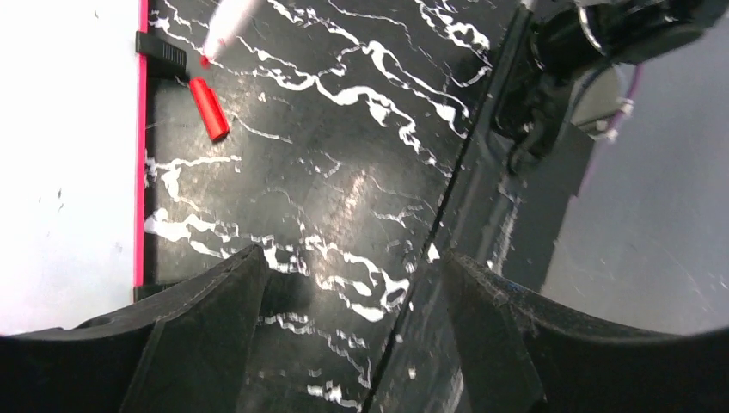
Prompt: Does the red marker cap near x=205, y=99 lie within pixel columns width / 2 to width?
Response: No

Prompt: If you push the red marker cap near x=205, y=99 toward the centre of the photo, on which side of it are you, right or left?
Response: Left

